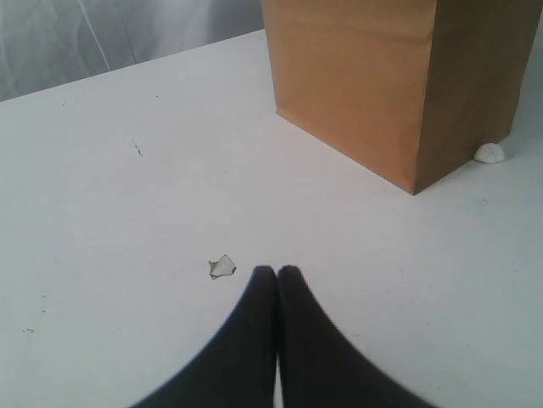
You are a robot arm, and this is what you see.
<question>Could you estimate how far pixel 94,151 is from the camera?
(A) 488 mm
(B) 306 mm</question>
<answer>(A) 488 mm</answer>
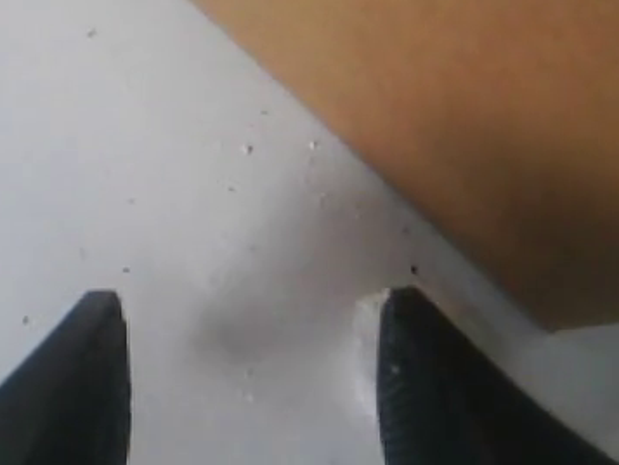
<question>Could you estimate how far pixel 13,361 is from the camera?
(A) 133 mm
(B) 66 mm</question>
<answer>(A) 133 mm</answer>
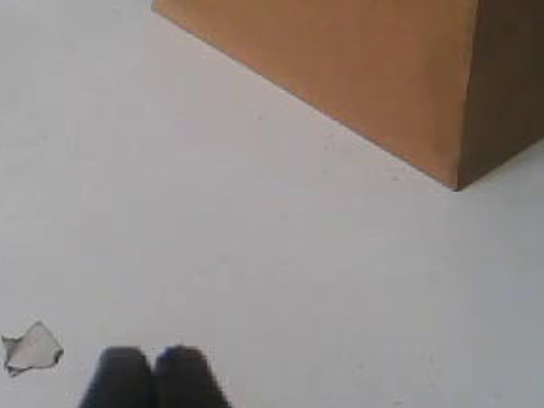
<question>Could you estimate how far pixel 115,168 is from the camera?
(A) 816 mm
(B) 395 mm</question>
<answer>(B) 395 mm</answer>
